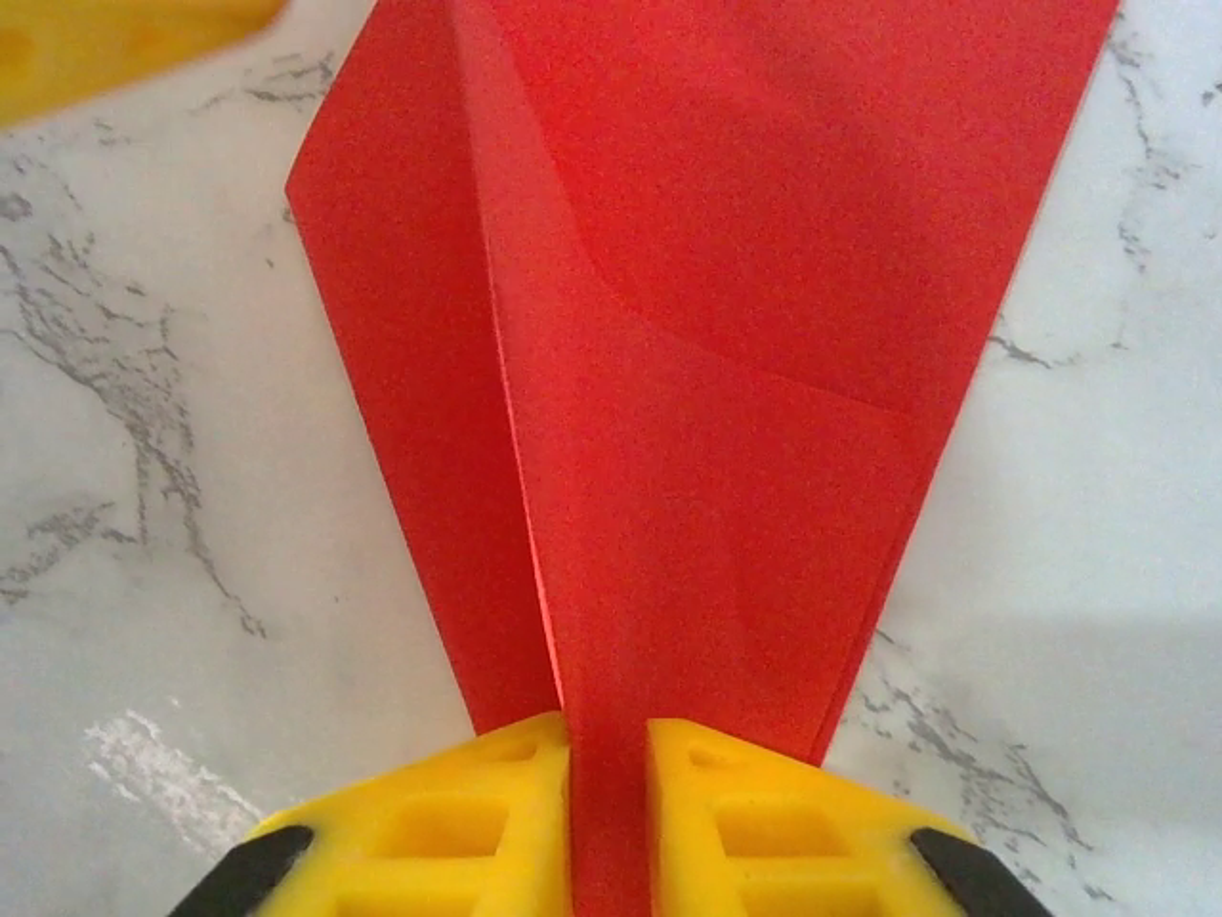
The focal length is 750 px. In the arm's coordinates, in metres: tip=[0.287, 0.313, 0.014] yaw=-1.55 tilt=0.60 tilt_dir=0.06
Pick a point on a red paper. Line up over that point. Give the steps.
Red paper: at (736, 239)
Where the gripper would land: (615, 755)
Offset right in the image ≈ 0.016 m
Offset up in the image ≈ 0.066 m
Image right, in the arm's axes = (cos(yaw), sin(yaw)) = (cos(-1.55), sin(-1.55)) = (0.021, -1.000)
Image up, in the arm's axes = (-sin(yaw), cos(yaw)) = (1.000, 0.021)
Move = offset right × image right + offset up × image up = 0.016 × (0.021, -1.000) + 0.066 × (1.000, 0.021) = (0.066, -0.015) m
Goal = tip + move = (0.287, 0.313) + (0.066, -0.015) = (0.353, 0.298) m
Length of the move = √(0.066² + (-0.015)²) = 0.068 m
Already lined up (within 0.02 m)? 0.068 ≥ 0.02, so no
